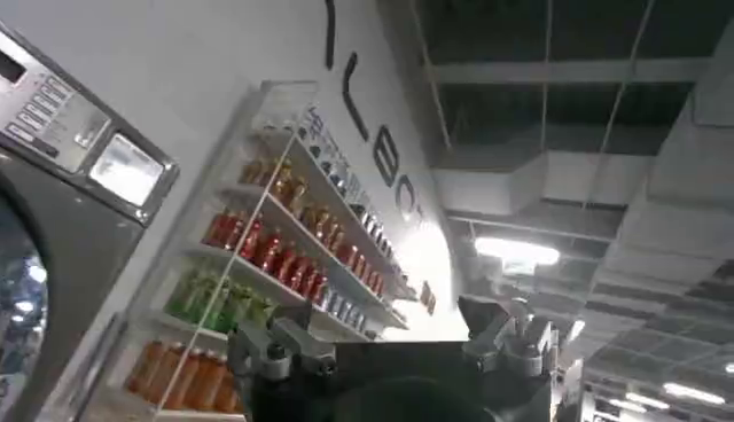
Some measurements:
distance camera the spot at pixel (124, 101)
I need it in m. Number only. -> 1.42
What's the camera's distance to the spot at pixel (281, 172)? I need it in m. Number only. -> 1.91
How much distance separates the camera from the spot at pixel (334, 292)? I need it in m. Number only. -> 2.93
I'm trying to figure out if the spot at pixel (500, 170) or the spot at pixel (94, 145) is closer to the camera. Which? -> spot at pixel (94, 145)
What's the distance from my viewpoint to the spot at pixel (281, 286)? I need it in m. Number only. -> 1.98
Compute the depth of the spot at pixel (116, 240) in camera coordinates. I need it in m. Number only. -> 0.65
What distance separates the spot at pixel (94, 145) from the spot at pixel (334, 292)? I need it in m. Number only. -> 2.45
